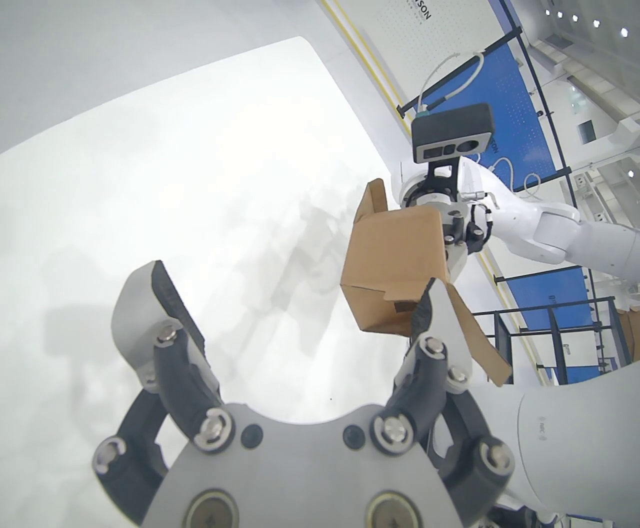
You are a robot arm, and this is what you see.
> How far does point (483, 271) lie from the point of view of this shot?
3085 millimeters
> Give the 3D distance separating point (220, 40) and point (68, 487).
1667 millimeters
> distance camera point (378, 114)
2209 millimeters
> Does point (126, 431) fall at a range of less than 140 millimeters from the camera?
yes
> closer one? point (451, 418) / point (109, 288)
point (451, 418)
